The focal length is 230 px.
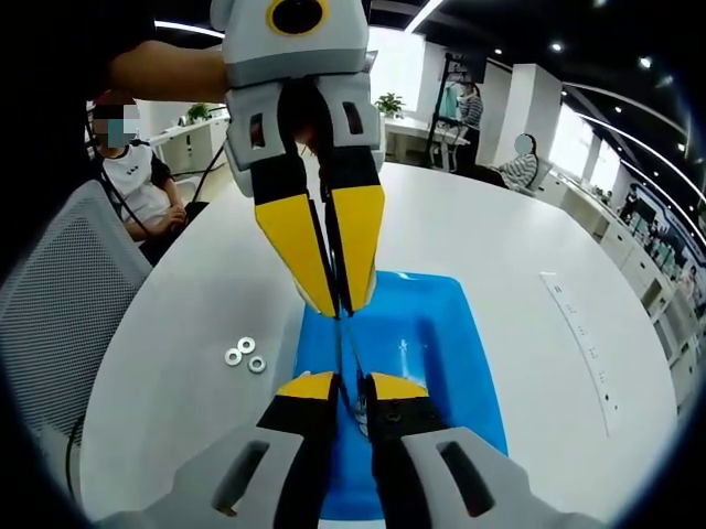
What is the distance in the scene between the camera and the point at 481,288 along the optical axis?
25.9 centimetres

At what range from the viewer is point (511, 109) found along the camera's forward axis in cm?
263.0

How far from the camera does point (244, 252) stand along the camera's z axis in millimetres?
264

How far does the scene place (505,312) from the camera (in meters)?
0.23

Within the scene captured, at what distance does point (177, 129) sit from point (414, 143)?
322.5 cm

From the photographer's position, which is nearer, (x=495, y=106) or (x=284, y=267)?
(x=284, y=267)

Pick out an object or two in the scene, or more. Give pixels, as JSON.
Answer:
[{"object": "tweezers", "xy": [339, 354]}]

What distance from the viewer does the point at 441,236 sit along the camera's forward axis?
338 mm

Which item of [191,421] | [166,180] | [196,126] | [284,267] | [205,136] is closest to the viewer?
[191,421]

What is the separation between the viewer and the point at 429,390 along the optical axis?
0.16 metres

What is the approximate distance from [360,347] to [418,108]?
4360 mm

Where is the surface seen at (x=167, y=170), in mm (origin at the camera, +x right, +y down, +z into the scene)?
(-789, -418, 676)

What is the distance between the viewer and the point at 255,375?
6.20 inches

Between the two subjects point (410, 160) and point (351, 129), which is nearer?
point (351, 129)

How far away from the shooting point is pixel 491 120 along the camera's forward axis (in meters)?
3.03

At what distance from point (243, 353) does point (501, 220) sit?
0.51m

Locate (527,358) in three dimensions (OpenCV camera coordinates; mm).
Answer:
(183, 95, 183)

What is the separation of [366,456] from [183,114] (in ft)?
14.08
